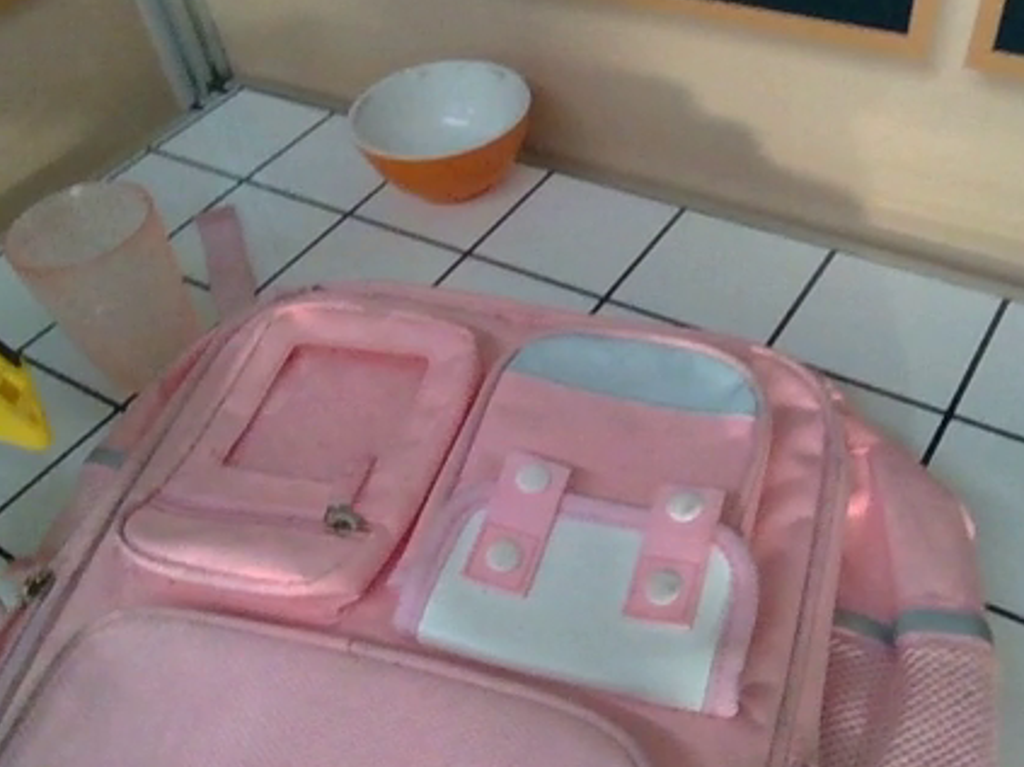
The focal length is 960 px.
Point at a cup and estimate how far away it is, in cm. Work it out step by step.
Position in the image: (88, 248)
Edge pixels: (56, 320), (168, 236)
Apparent size = √((168 − 56)² + (320 − 236)²) = 140 px
Actual size ≈ 7.1 cm
Distance from the camera = focal length × actual size / apparent size = 960 × 7.1 / 140 = 48.7 cm
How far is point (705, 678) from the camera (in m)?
0.310
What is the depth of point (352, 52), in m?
0.721
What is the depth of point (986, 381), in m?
0.486
